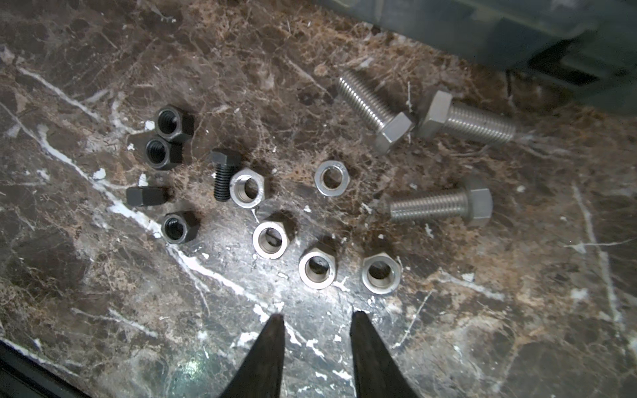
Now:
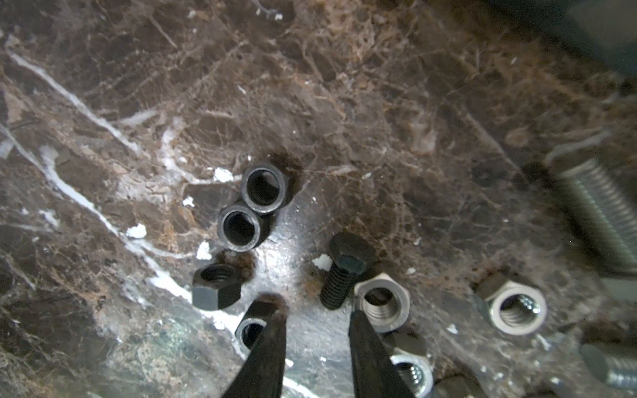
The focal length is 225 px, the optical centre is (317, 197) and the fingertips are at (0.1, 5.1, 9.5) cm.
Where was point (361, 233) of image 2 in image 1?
[239, 150]
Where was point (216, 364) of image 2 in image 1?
[157, 267]
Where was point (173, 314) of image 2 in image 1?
[126, 232]
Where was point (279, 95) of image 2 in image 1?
[179, 67]
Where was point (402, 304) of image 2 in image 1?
[259, 185]
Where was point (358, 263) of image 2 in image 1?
[222, 156]
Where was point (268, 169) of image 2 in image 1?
[169, 109]
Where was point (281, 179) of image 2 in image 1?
[177, 115]
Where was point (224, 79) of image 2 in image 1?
[146, 63]
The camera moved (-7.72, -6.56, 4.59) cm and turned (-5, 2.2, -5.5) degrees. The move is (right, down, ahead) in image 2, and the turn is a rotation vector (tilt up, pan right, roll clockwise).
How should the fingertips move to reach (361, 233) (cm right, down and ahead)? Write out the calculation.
In image 1: (239, 150)
Lens distortion: small
Corrected for the turn = (239, 150) rotated by (5, -2.2, 5.5) degrees = (233, 120)
Shift in x = 233 − 361 = -128 px
Pixels from centre = 233 − 317 = -84 px
Depth = (focal length × move right − pixels from centre × move ahead) ÷ shift = (225 × (-7.72) − (-84) × 4.59) ÷ (-128) = (-1737 − (-385.56)) ÷ (-128) = -1351.44 ÷ (-128) = 10.6 cm
Right of the camera = (x − centre x) × depth ÷ focal length = (361 − 317) × 10.6 ÷ 225 = 2.1 cm
Down from the camera = (y − centre y) × depth ÷ focal length = (233 − 197) × 10.6 ÷ 225 = 1.7 cm
Offset = (right, down, depth) − fingertips = (2.1, 1.7, 10.6) − (0.1, 5.1, 9.5) = (2.0, -3.4, 1.1) cm
If I closed now, would that point be between the fingertips? no
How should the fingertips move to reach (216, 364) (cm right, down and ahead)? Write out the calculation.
In image 1: (157, 267)
Lens distortion: small
Corrected for the turn = (157, 267) rotated by (5, -2.2, 5.5) degrees = (142, 232)
Shift in y = 232 − 364 = -132 px
Pixels from centre = 232 − 197 = 35 px
Depth = (focal length × move down − pixels from centre × move ahead) ÷ shift = (225 × (-6.56) − 35 × 4.59) ÷ (-132) = (-1476 − 160.65) ÷ (-132) = -1636.65 ÷ (-132) = 12.4 cm
Right of the camera ≈ -5.6 cm
Down from the camera ≈ 8.6 cm
Offset = (right, down, depth) − fingertips = (-5.6, 8.6, 12.4) − (0.1, 5.1, 9.5) = (-5.7, 3.5, 2.9) cm
If I closed now, would that point be between the fingertips? no
